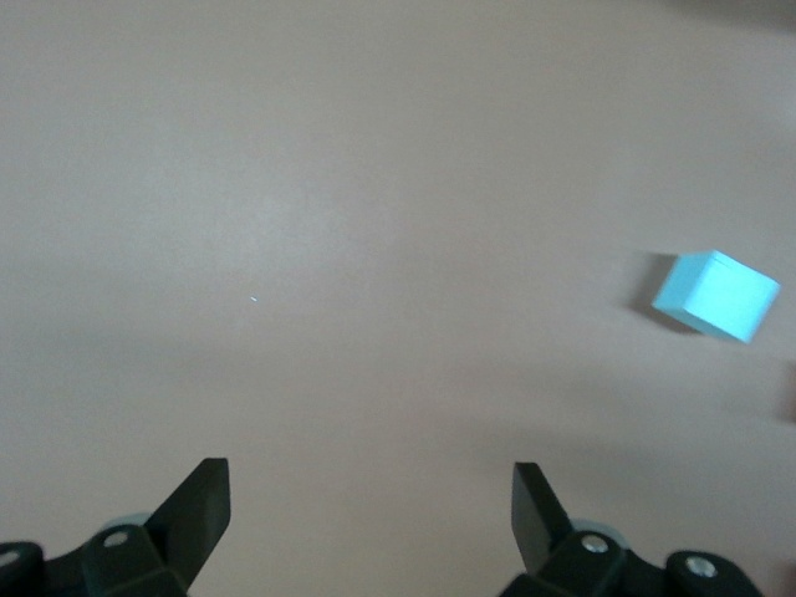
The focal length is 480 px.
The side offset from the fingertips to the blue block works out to 282 mm to the right.
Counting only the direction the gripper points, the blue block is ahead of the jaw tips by 261 mm.
